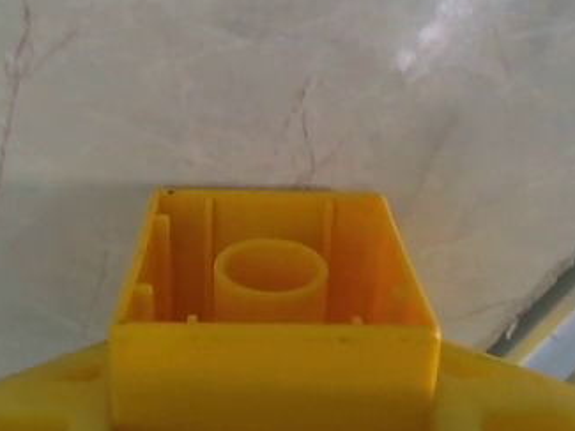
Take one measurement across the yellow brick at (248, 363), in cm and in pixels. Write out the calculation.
Actual size ≈ 3.1 cm
Edge pixels: (110, 363), (436, 363)
Apparent size = 436 − 110 = 326 px
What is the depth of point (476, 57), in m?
0.094
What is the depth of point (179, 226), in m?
0.094
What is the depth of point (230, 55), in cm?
9.2
